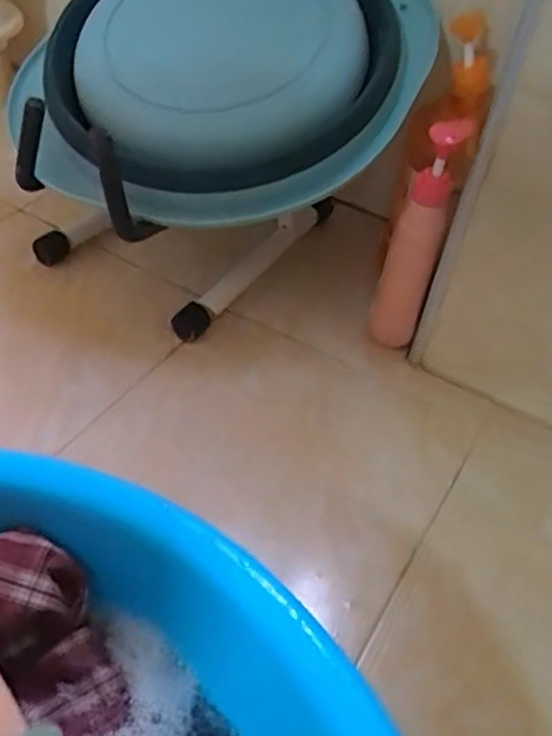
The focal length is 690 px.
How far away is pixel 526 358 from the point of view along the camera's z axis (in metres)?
0.65

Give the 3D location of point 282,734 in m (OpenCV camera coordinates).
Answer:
(0.003, 0.179, 0.335)

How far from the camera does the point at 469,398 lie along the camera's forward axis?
69.0 cm

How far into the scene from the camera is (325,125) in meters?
0.61

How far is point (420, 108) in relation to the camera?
0.71 meters

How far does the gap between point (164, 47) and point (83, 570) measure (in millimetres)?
554

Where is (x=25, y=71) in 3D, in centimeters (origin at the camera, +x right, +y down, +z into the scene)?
(-23.1, -27.3, 64.2)

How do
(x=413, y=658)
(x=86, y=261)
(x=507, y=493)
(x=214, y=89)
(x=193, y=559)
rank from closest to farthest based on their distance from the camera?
(x=193, y=559)
(x=413, y=658)
(x=507, y=493)
(x=214, y=89)
(x=86, y=261)

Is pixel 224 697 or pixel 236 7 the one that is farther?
pixel 236 7

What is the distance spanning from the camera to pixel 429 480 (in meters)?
0.60

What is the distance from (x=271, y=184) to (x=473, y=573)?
1.191ft

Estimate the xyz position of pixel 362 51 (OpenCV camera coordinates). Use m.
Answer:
(0.075, -0.274, 0.608)

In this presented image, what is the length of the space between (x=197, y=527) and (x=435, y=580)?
25.1cm

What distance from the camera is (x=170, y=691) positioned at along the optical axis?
0.37 metres

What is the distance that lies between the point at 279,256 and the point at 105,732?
1.927 feet

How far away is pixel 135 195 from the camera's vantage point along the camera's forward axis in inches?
24.45

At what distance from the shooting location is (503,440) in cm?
64.7

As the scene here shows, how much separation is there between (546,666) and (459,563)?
3.61 inches

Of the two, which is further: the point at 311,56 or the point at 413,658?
the point at 311,56

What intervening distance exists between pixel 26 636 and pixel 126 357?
36.1cm

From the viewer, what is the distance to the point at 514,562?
0.55 metres

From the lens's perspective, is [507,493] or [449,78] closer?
[507,493]

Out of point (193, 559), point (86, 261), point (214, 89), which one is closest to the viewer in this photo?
point (193, 559)
